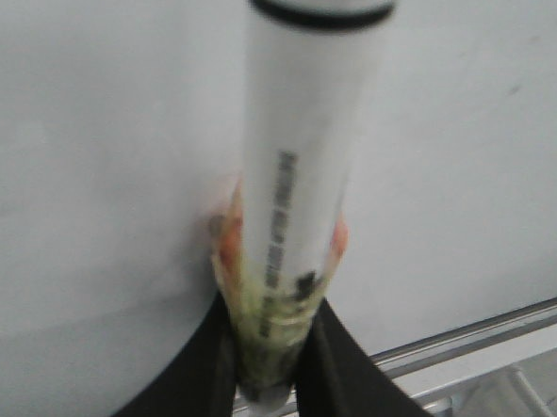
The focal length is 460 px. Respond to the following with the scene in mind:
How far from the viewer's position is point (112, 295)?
0.368 ft

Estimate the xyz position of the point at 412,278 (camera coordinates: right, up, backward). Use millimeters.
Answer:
(44, -23, -157)

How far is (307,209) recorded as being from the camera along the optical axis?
0.231ft

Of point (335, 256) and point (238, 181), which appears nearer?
point (238, 181)

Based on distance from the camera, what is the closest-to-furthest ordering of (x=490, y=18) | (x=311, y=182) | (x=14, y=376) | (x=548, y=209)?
(x=311, y=182)
(x=490, y=18)
(x=14, y=376)
(x=548, y=209)

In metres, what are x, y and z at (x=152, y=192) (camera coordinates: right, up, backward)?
(-0.025, 0.003, -0.093)

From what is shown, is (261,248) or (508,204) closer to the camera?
(261,248)

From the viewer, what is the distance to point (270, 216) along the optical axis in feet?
0.236

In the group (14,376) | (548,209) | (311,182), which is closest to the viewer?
(311,182)

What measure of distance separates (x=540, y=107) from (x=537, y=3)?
31mm

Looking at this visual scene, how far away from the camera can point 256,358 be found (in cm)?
9.9

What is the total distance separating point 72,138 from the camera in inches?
3.10

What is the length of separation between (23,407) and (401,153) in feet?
0.410

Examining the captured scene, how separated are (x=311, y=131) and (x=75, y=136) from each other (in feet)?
0.141

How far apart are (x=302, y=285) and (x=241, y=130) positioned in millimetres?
31

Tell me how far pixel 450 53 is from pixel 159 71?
0.185ft

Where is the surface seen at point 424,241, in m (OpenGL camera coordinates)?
(0.044, -0.010, -0.142)

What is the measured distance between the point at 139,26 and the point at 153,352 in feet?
0.322

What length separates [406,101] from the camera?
97mm

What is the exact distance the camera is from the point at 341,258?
0.432 feet

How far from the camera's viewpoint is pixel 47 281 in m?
0.102

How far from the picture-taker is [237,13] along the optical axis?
0.236 ft

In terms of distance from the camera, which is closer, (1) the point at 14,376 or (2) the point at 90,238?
(2) the point at 90,238
